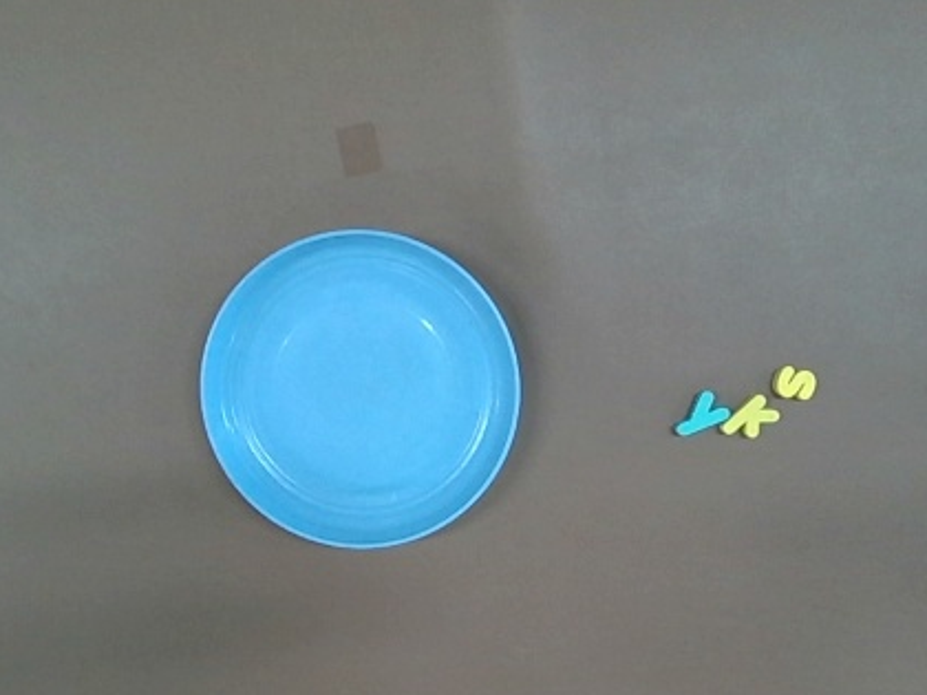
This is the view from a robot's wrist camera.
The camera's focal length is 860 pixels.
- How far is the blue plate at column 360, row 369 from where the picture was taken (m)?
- 0.543 meters
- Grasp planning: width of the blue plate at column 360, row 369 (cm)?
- 19.7 centimeters
